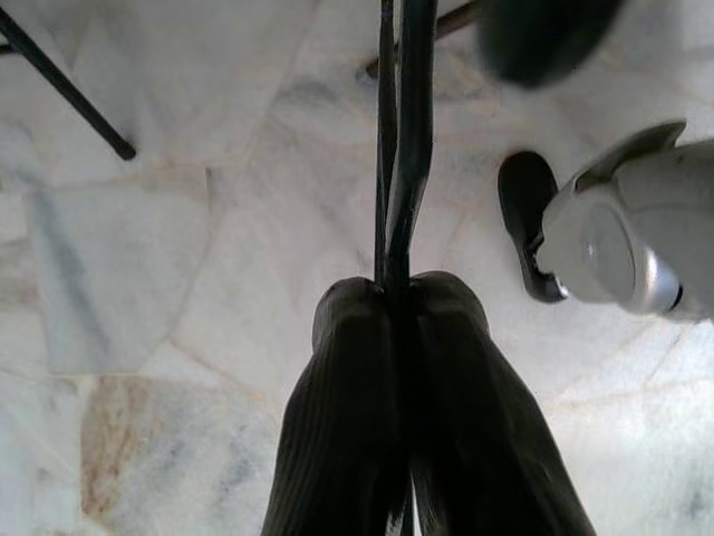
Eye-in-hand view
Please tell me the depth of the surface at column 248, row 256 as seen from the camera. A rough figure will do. About 65 centimetres.
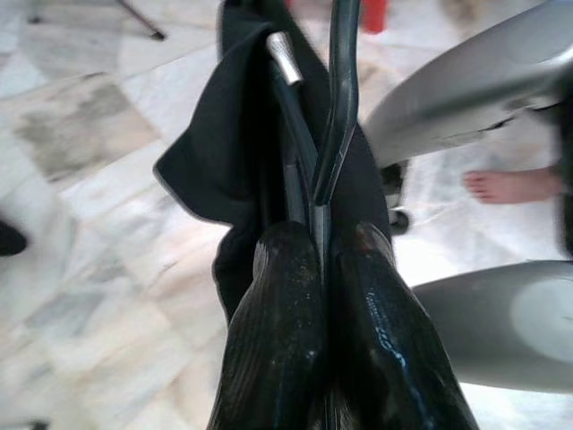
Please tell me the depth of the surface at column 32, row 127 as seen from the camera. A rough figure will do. About 98 centimetres.
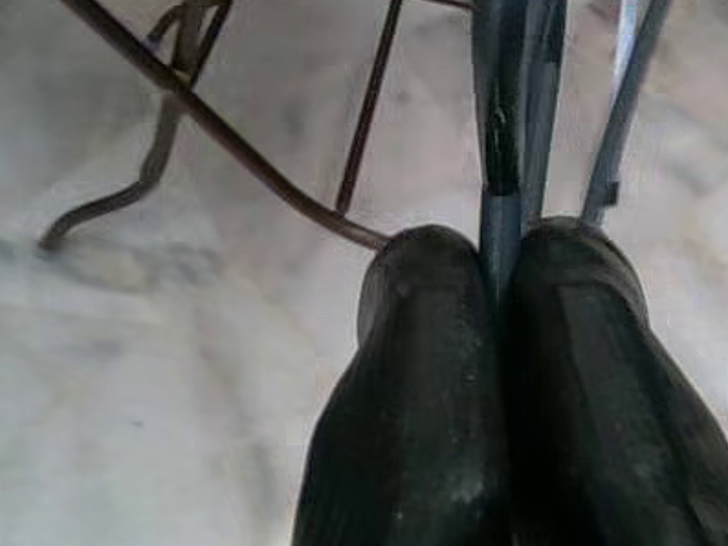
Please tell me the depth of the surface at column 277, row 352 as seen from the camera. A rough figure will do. About 88 centimetres.
